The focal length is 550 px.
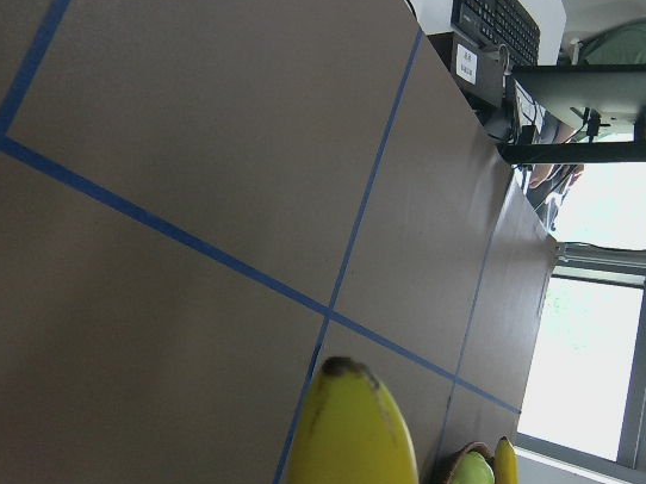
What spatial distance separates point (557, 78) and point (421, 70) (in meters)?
0.289

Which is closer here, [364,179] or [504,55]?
[364,179]

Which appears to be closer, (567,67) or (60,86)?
(60,86)

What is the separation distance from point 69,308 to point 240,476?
0.260m

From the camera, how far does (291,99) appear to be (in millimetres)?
548

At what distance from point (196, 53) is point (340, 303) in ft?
1.072

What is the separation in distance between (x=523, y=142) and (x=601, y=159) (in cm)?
26.9

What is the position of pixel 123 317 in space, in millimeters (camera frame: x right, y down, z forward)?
(-154, 58, 424)

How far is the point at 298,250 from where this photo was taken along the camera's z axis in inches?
22.83

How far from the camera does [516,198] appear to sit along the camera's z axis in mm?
1078

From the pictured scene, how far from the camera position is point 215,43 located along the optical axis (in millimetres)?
466

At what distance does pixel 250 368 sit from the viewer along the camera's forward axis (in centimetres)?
54.2

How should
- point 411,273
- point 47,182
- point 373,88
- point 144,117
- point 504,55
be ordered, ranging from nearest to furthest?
point 47,182 → point 144,117 → point 373,88 → point 411,273 → point 504,55

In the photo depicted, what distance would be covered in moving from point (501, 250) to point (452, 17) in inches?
17.26

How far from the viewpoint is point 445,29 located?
3.239 feet

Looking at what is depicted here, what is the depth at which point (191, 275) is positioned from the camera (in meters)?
0.472

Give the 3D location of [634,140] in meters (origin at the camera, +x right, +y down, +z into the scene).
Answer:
(0.580, -0.190, 1.036)

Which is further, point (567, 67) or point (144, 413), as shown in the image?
point (567, 67)

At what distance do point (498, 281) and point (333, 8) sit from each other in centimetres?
64.8

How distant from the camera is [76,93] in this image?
377 millimetres

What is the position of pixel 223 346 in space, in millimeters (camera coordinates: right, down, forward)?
(-92, 96, 509)

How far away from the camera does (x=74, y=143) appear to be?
37.9 cm

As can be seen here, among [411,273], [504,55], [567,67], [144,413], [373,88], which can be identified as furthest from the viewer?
[504,55]
